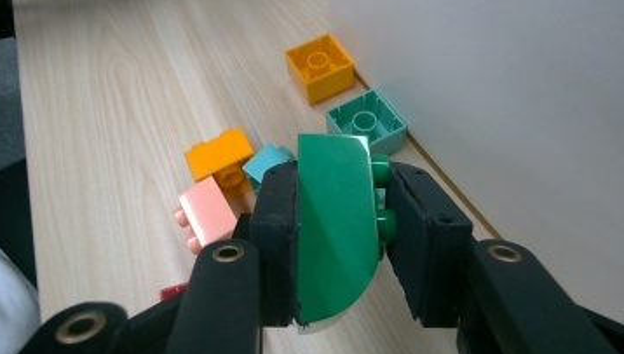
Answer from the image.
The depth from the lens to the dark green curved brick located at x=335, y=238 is 4 inches.
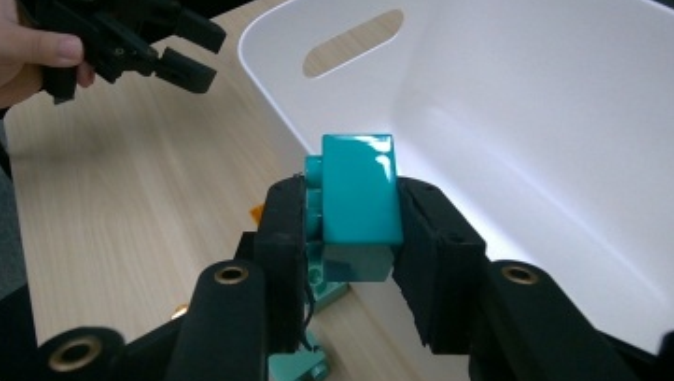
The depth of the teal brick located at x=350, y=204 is 4 inches.
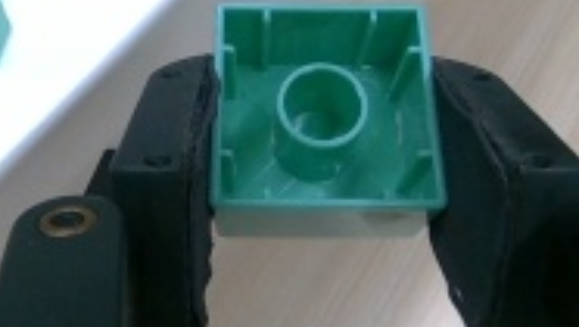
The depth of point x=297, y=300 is 9 inches.
